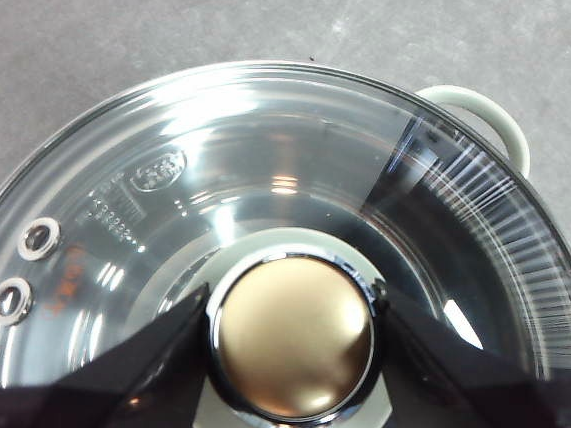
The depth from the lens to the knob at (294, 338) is 10.7 cm.
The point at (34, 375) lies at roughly 17.2 cm from the camera.
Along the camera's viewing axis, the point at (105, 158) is 17.9 cm out.
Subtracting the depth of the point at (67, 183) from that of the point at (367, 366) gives -6.9 cm.
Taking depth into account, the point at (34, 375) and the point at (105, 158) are 8.5 cm apart.
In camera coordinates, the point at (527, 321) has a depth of 17.9 cm.
